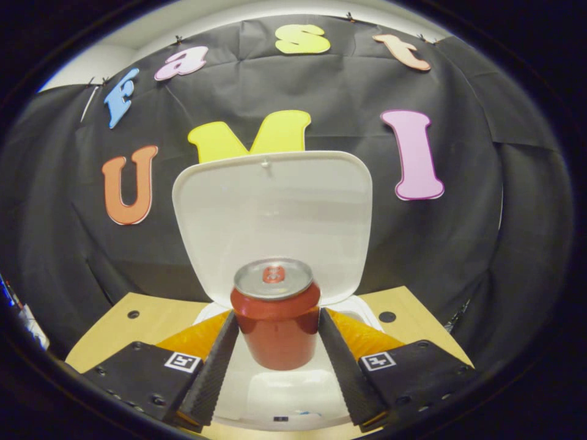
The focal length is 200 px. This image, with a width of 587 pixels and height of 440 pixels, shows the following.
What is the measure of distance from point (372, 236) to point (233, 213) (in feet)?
1.513

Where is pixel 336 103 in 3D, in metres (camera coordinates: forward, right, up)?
(0.460, 0.131, 0.382)

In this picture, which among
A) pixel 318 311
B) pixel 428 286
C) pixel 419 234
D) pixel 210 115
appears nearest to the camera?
pixel 318 311

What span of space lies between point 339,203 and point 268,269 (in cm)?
9.8

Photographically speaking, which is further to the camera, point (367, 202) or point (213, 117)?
point (213, 117)

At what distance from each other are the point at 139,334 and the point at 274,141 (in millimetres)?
803

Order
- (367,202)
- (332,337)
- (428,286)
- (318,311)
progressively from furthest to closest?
(428,286)
(367,202)
(318,311)
(332,337)

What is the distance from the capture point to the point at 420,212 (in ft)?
1.639

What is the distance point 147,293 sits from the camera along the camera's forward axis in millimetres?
594

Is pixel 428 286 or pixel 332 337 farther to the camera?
pixel 428 286

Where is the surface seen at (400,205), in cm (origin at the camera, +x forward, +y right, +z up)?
(49.8, 30.6, 5.0)

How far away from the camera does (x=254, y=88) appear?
45.8 centimetres

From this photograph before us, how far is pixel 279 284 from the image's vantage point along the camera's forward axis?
11.3 centimetres

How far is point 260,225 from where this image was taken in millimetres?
184

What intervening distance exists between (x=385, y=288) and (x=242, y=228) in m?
0.642

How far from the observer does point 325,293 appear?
22.5 centimetres

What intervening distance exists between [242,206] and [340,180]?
0.093 metres

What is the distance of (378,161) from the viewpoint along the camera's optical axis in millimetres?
480

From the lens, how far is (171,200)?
517 mm

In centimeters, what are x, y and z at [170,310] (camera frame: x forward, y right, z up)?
(53.3, -44.4, -37.2)

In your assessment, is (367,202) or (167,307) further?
(167,307)

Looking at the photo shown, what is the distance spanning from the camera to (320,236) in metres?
0.193

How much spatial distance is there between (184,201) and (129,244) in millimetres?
641
